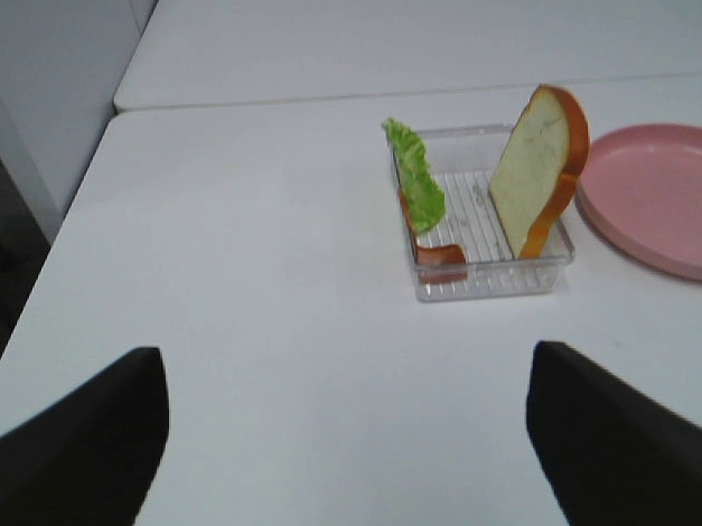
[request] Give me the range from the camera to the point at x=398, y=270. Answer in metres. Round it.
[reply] 0.51 m
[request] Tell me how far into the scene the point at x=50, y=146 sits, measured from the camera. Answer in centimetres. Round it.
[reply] 58 cm
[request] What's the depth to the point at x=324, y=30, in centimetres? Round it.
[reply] 85 cm
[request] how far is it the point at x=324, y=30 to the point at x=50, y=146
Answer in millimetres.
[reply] 455 mm
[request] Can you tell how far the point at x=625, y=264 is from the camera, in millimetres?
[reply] 510 mm
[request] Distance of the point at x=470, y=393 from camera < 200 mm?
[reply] No
